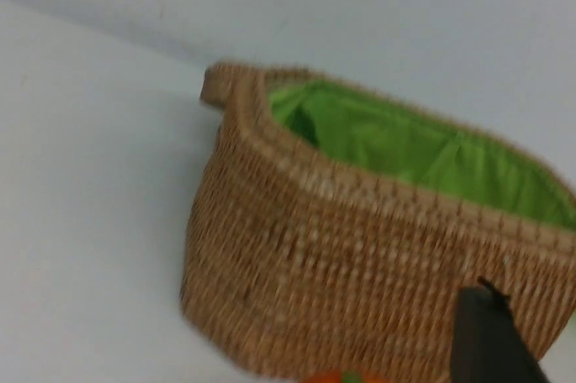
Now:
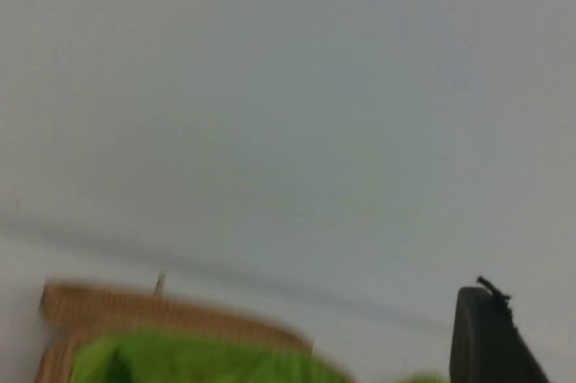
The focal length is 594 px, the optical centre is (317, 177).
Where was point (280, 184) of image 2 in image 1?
[430, 10]
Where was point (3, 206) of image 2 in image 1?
[145, 34]
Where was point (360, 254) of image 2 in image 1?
[512, 99]
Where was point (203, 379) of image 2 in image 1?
[382, 159]
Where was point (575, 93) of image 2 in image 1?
out of view
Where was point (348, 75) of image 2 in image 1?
out of view
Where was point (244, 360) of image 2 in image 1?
[426, 142]
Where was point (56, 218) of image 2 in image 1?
[196, 49]
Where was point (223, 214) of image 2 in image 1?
[366, 47]
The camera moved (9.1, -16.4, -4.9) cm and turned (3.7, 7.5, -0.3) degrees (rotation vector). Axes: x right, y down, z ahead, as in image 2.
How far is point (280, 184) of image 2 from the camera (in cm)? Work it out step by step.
In image 1: (430, 10)
Lens distortion: small
Corrected for the turn = (430, 10) rotated by (-3.7, -7.5, 0.3) degrees = (351, 53)
Parallax in y = 53 - 184 = -131 px
Pixels from centre = 53 - 177 = -124 px
Depth = (focal length · move down - pixels from centre · move ahead) / parallax = (594 · (-16.4) - (-124) · (-4.9)) / (-131) = (-9741.6 - 607.6) / (-131) = -10349.2 / (-131) = 79.0 cm
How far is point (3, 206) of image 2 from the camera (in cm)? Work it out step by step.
In image 1: (145, 34)
Lens distortion: small
Corrected for the turn = (145, 34) rotated by (-3.7, -7.5, 0.3) degrees = (61, 67)
Parallax in y = 67 - 206 = -139 px
Pixels from centre = 67 - 177 = -110 px
Depth = (focal length · move down - pixels from centre · move ahead) / parallax = (594 · (-16.4) - (-110) · (-4.9)) / (-139) = (-9741.6 - 539) / (-139) = -10280.6 / (-139) = 74.0 cm
